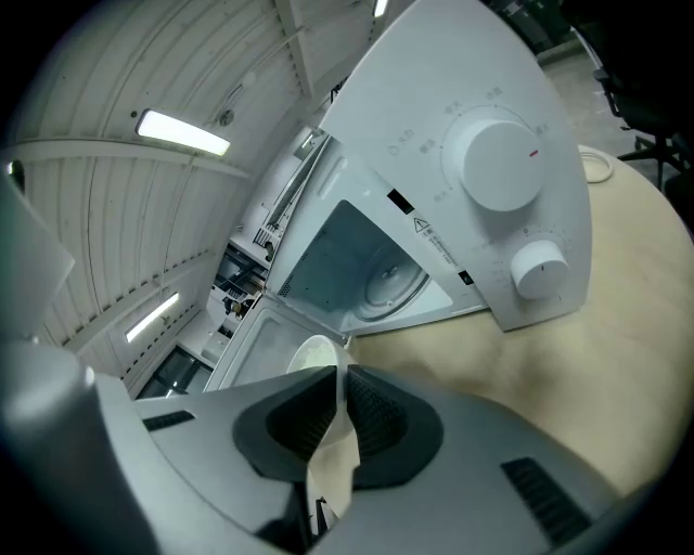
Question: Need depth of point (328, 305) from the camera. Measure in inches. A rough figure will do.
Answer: 16

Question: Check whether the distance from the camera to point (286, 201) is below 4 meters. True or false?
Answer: True

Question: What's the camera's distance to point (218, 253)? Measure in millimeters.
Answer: 3217

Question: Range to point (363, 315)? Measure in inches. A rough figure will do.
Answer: 13

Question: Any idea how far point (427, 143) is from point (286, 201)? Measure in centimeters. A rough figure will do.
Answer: 325

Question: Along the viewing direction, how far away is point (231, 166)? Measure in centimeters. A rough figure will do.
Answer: 194

